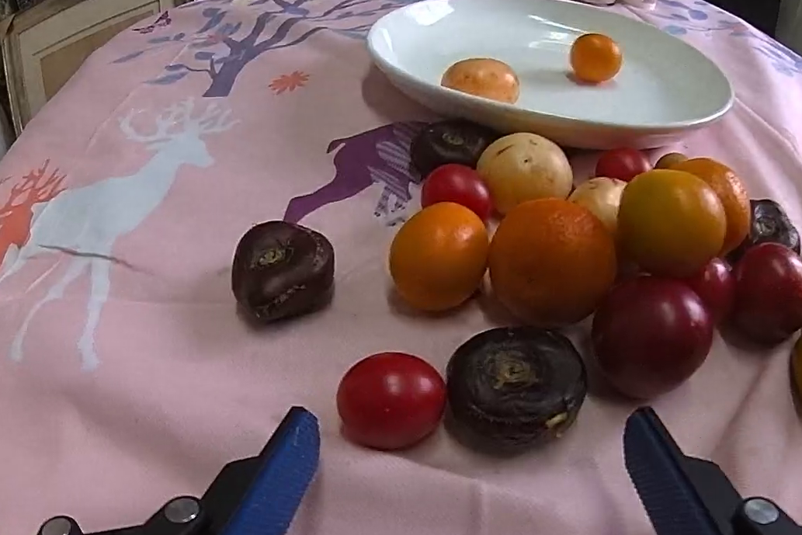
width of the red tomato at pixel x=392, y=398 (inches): 1.2
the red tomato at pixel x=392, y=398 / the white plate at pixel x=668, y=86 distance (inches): 12.4
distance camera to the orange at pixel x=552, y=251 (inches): 6.0
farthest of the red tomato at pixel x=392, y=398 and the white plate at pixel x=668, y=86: white plate
